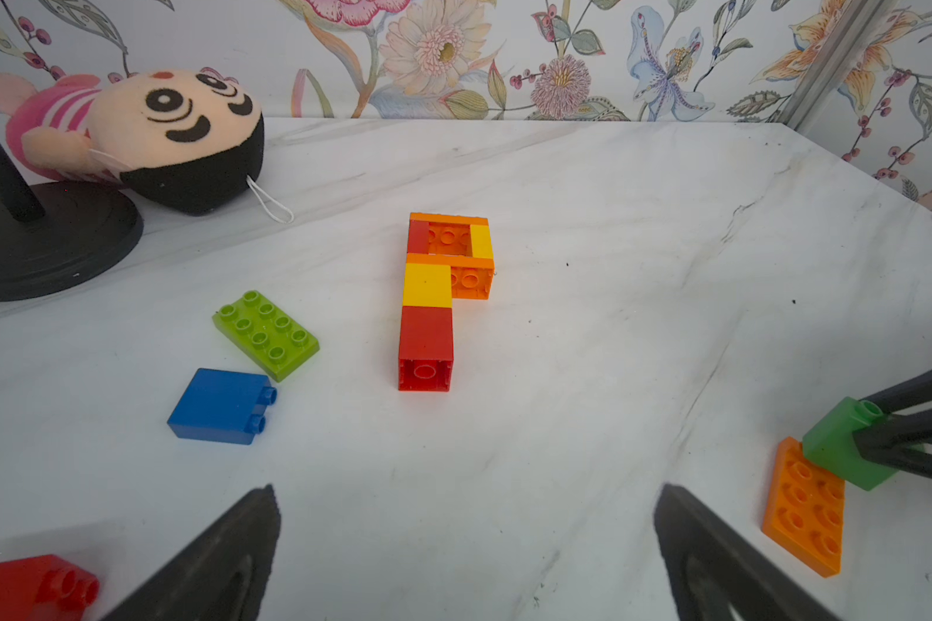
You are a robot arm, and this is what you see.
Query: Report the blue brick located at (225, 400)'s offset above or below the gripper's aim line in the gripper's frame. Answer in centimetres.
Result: In the tool frame, the vertical correction needed to align with the blue brick located at (225, 400) is 6 cm down.
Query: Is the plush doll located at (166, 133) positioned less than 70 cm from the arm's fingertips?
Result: yes
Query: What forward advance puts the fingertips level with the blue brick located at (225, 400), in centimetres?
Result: The blue brick located at (225, 400) is 10 cm ahead.
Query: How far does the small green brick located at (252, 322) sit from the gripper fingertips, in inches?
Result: 8 in away.
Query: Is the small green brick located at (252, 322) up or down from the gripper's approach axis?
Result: In the gripper's frame, pointing straight at the small green brick located at (252, 322) requires the gripper to move down.
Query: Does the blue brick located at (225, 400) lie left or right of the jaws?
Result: Left for the blue brick located at (225, 400).
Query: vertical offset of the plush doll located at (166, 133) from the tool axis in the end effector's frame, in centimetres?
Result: The TCP, moving up or down in gripper coordinates to center on the plush doll located at (166, 133), needs to go 5 cm up.
